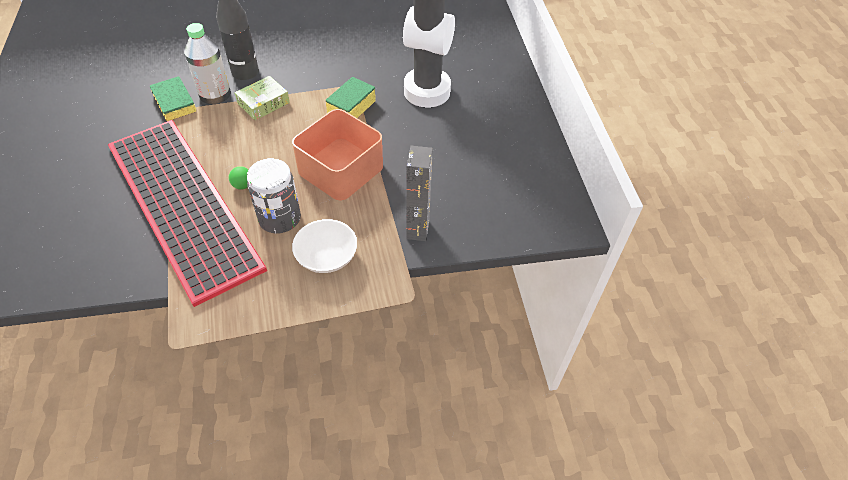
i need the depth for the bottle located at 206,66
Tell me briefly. I'd estimate 48.5 inches.
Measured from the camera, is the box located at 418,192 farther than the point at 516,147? no
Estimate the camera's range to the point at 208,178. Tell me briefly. 45.5 inches.
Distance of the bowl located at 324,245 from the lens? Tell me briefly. That's 42.5 inches.
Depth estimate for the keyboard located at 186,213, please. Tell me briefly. Roughly 43.3 inches from the viewpoint.
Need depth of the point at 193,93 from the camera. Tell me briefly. That's 52.1 inches.
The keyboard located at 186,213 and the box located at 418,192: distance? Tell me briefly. Around 16.8 inches.
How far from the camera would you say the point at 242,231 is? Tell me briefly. Estimated at 42.6 inches.
